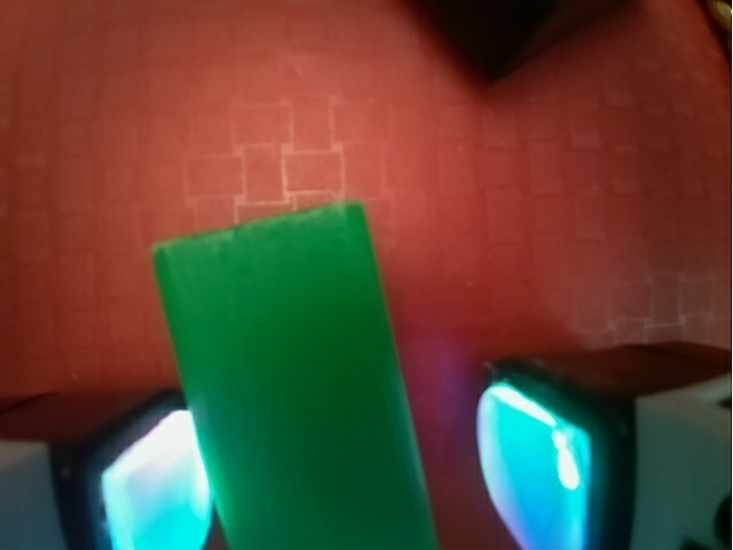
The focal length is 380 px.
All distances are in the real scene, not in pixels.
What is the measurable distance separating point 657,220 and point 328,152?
66mm

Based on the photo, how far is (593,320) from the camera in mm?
70

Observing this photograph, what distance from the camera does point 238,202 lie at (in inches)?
2.54

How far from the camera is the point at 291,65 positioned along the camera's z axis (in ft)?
0.212

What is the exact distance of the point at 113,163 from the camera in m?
0.063

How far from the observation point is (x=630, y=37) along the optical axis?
6.9cm

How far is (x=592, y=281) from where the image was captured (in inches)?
2.75

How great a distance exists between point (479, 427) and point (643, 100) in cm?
7.2

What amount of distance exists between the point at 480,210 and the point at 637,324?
39 millimetres

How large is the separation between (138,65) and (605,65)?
0.088 meters

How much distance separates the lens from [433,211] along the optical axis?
2.63 inches

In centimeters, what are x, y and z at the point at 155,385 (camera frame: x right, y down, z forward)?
(-3.3, 1.8, 6.4)

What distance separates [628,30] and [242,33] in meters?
0.076

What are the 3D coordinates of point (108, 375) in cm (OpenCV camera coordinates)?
(-4.2, 1.7, 6.4)

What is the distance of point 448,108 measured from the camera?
0.067 meters

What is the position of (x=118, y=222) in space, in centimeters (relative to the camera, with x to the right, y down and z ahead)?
(-3.9, -1.0, 6.3)

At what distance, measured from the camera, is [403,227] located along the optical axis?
0.067 metres

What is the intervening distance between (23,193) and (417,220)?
7.0 cm
